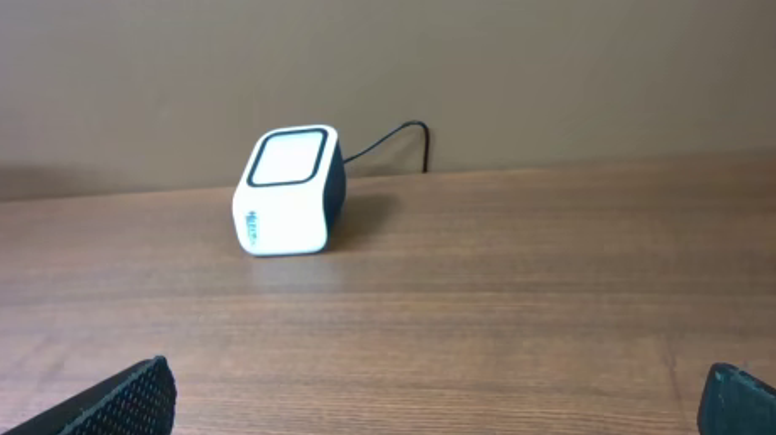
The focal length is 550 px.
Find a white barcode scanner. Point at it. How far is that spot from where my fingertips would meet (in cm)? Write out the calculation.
Where the fingertips would meet: at (435, 388), depth ≈ 9.5 cm
White barcode scanner: at (291, 191), depth ≈ 50.0 cm
Ahead = object depth - fingertip depth = 50.0 - 9.5 = 40.5 cm
Right of the fingertips ≈ -13.3 cm
Down from the fingertips ≈ -3.1 cm
Straight-line distance = √(ahead² + right² + down²) = √(40.5² + (-13.3)² + (-3.1)²) = 42.7 cm
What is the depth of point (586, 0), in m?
0.54
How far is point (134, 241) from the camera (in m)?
0.59
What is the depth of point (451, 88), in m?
0.60
